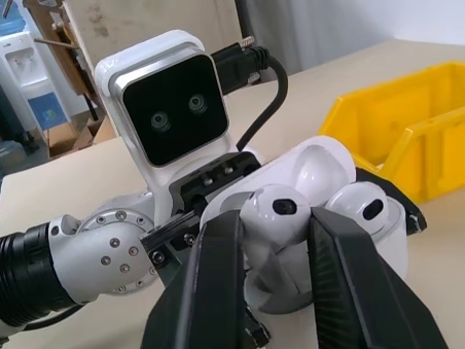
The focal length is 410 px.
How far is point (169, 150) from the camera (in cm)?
17.6
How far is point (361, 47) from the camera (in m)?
0.972
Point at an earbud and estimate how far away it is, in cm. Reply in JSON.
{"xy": [359, 201], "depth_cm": 11.5}
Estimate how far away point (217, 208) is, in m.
0.120
